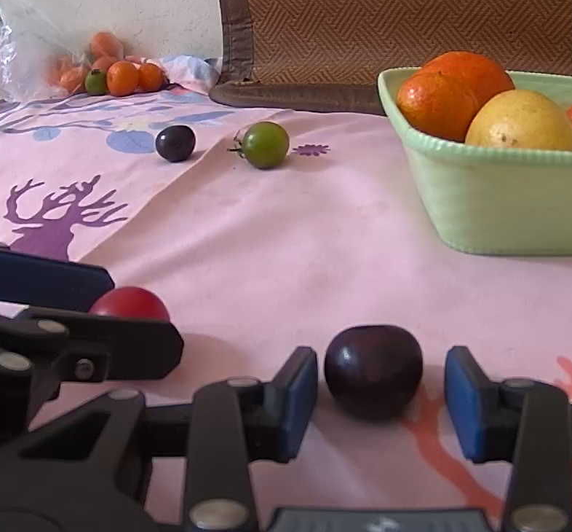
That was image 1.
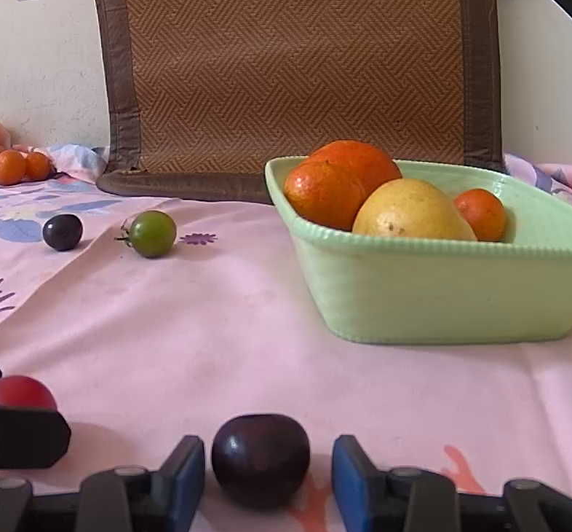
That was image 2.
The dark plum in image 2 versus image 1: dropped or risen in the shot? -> dropped
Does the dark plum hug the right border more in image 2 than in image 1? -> no
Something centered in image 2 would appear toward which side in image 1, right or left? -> right
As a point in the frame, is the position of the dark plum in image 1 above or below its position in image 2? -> above
